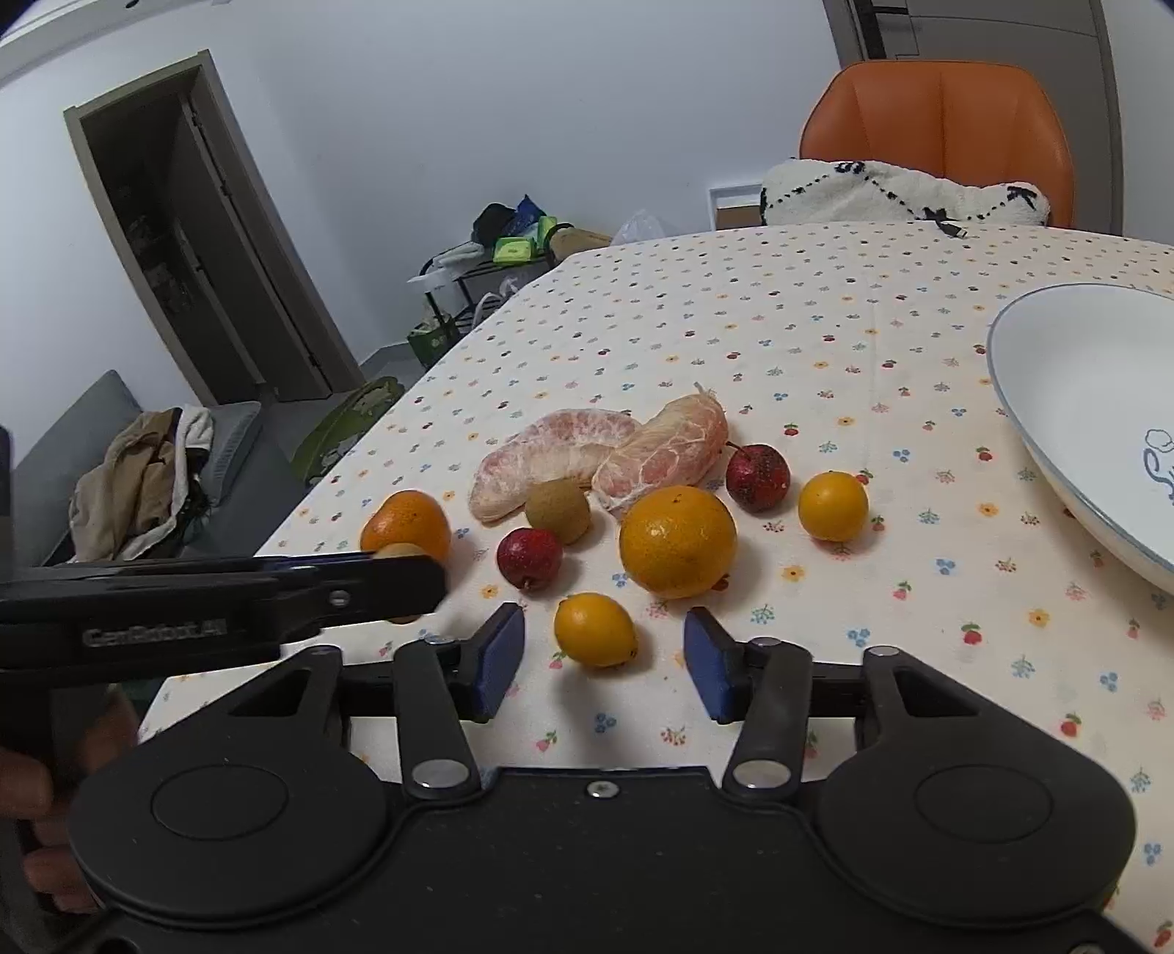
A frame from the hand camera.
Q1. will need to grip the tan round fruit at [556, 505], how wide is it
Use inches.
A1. around 1.0 inches

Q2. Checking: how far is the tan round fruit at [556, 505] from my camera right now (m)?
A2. around 0.216 meters

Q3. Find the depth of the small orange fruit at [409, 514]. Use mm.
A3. around 218 millimeters

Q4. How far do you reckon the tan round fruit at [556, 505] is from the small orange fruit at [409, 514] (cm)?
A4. around 6.2 centimeters

